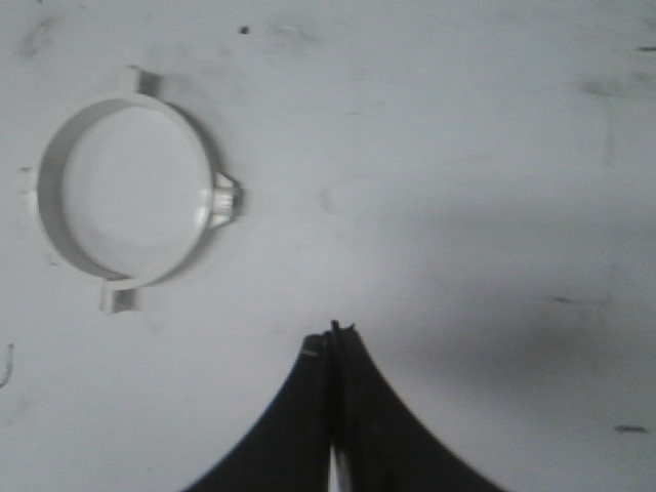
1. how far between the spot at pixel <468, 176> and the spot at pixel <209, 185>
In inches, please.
It's about 6.1 inches.
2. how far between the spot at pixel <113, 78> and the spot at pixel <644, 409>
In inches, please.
It's about 14.7 inches.
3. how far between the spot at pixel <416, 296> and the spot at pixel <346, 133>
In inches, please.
It's about 4.2 inches.
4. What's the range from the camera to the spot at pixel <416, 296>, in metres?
Depth: 0.299 metres.
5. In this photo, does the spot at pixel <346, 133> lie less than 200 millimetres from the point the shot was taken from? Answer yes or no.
No.
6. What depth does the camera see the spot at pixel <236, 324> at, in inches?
12.5 inches.
